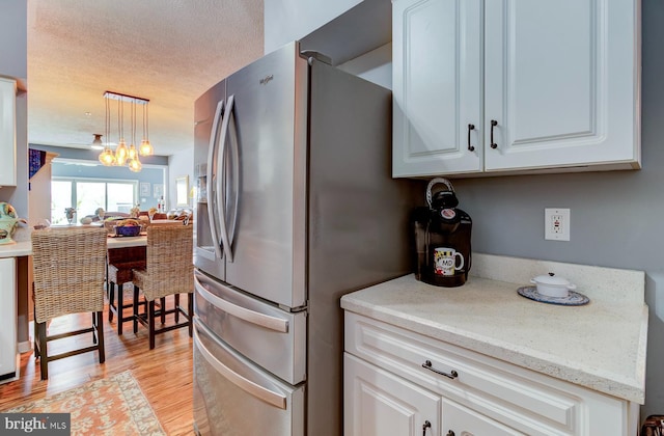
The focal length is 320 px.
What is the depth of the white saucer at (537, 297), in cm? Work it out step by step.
Endpoints: (516, 292), (590, 300)
True span ~ 26.7 cm
Span in pixels = sqrt((590 - 516)**2 + (300 - 292)**2) = 74 px
Depth = focal length * true span / span in pixels = 320 * 26.7 / 74 = 115.5 cm
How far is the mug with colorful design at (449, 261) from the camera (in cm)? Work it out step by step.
Endpoints: (433, 261), (464, 261)
True span ~ 13.1 cm
Span in pixels = 464 - 433 = 31 px
Depth = focal length * true span / span in pixels = 320 * 13.1 / 31 = 135.2 cm
